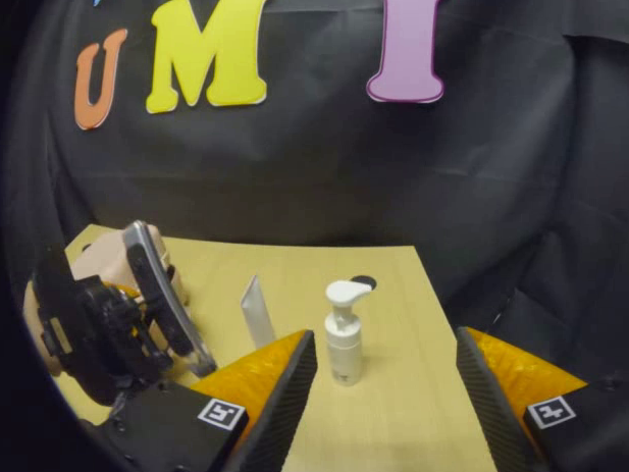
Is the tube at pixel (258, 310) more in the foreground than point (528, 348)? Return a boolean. True
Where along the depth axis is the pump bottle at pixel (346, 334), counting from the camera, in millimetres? Depth: 358 mm.
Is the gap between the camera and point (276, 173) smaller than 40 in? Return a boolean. True
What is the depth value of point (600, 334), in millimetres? The camera is 541 mm from point (600, 334).
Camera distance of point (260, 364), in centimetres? Approximately 12.4 cm.
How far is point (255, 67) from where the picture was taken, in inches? It's about 22.1 in away.
